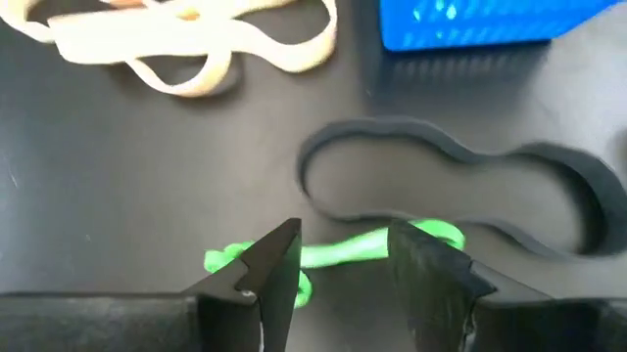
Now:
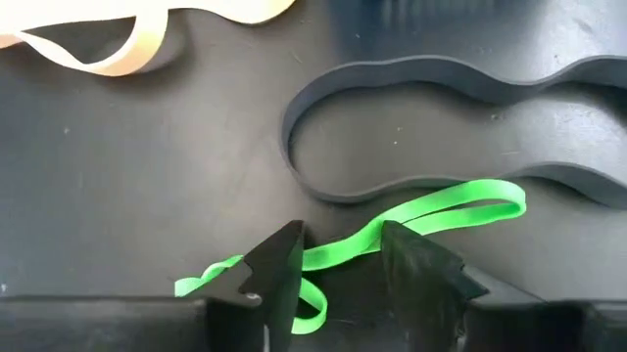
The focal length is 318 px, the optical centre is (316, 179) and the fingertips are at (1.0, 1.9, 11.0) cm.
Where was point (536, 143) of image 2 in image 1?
[489, 199]
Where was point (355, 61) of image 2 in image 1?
[362, 115]
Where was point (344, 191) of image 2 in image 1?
[337, 209]
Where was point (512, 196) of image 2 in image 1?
[454, 236]
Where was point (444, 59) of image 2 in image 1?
[429, 125]
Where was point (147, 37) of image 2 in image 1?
[213, 70]
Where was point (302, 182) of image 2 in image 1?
[307, 198]
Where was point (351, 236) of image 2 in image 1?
[339, 245]
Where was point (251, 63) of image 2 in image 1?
[286, 101]
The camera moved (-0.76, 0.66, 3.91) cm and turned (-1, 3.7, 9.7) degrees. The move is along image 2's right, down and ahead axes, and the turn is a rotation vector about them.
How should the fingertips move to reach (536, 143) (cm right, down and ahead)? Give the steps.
Same point in image 1: (489, 199)
Lens distortion: small
Corrected for the turn = (489, 199) rotated by (1, -3.7, -9.7) degrees = (464, 166)
Parallax in x = 464 - 536 = -72 px
Pixels from centre = 464 - 316 = 148 px
Depth = (focal length * move right - pixels from centre * move ahead) / parallax = (318 * (-0.76) - 148 * 3.91) / (-72) = (-241.68 - 578.68) / (-72) = -820.36 / (-72) = 11.4 cm
Right of the camera = (x - centre x) * depth / focal length = (536 - 316) * 11.4 / 318 = 7.9 cm
Down from the camera = (y - centre y) * depth / focal length = (143 - 179) * 11.4 / 318 = -1.3 cm
From the fingertips = (right, down, depth) - fingertips = (7.9, -1.3, 11.4) - (1.0, 1.9, 11.0) = (6.9, -3.2, 0.4) cm
Between the fingers? no
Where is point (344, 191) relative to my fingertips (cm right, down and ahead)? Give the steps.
Same point in image 1: (337, 209)
Lens distortion: small
Corrected for the turn = (337, 209) rotated by (1, -3.7, -9.7) degrees = (321, 201)
Parallax in x = 321 - 344 = -23 px
Pixels from centre = 321 - 316 = 5 px
Depth = (focal length * move right - pixels from centre * move ahead) / parallax = (318 * (-0.76) - 5 * 3.91) / (-23) = (-241.68 - 19.55) / (-23) = -261.23 / (-23) = 11.4 cm
Right of the camera = (x - centre x) * depth / focal length = (344 - 316) * 11.4 / 318 = 1.0 cm
Down from the camera = (y - centre y) * depth / focal length = (191 - 179) * 11.4 / 318 = 0.4 cm
From the fingertips = (right, down, depth) - fingertips = (1.0, 0.4, 11.4) - (1.0, 1.9, 11.0) = (0.0, -1.5, 0.4) cm
Between the fingers? maybe
